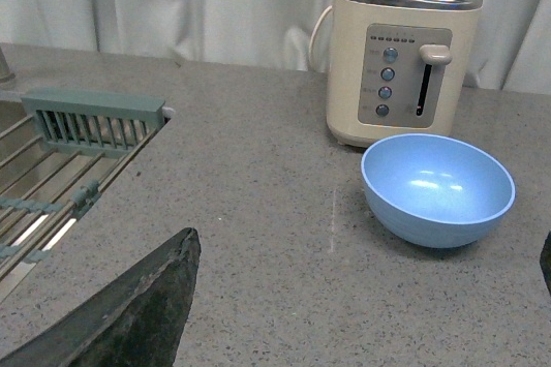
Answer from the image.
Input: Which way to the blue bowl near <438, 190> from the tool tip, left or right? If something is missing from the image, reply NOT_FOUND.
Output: That's right.
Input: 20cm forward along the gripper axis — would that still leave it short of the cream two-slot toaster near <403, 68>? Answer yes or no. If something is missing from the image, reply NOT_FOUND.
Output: Yes
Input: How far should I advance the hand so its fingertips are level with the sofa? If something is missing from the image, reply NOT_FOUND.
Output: NOT_FOUND
